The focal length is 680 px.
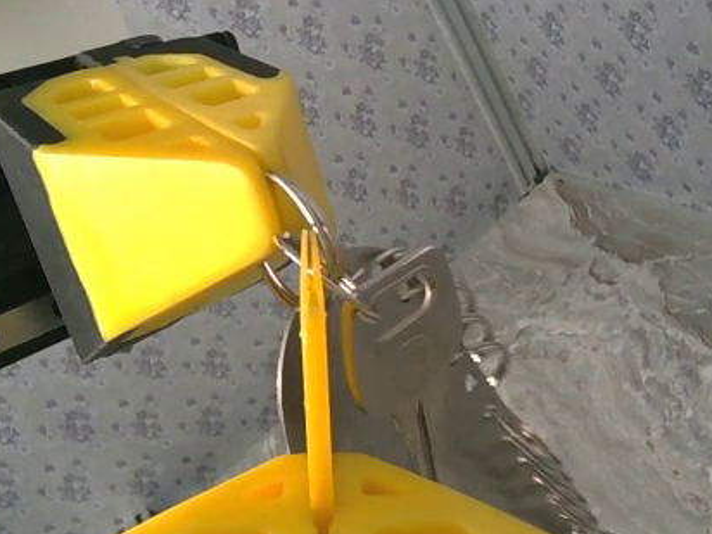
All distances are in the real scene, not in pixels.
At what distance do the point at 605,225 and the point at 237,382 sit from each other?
1.690 ft

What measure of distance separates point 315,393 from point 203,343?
2.676 ft

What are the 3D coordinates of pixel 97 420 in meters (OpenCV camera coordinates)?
(-0.320, 0.191, 0.826)

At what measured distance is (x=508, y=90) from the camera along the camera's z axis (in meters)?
0.939

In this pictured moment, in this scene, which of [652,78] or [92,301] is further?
[652,78]

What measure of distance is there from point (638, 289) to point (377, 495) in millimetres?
740

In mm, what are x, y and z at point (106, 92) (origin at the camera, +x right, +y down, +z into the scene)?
(-47, -33, 123)

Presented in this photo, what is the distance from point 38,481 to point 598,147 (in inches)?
32.21

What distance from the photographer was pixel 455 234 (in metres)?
1.015

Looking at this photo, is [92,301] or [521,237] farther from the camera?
[521,237]

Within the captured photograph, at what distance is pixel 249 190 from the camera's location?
0.099 m

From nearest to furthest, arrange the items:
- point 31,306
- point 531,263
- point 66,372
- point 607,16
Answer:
point 31,306
point 607,16
point 66,372
point 531,263

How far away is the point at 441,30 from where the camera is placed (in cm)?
89.1

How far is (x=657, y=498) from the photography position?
1.933 ft

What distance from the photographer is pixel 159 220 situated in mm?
103

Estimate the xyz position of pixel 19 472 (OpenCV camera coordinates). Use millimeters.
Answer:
(-405, 248, 798)

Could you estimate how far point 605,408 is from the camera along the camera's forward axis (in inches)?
26.51

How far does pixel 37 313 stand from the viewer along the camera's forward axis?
16.3cm

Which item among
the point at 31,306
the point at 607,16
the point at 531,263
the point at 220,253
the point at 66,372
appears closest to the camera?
the point at 220,253

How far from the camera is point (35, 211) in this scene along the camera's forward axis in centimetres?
12.0

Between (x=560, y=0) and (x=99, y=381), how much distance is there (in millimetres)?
693

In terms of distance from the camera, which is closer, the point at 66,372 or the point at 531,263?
the point at 66,372

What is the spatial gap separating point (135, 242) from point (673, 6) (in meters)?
0.669
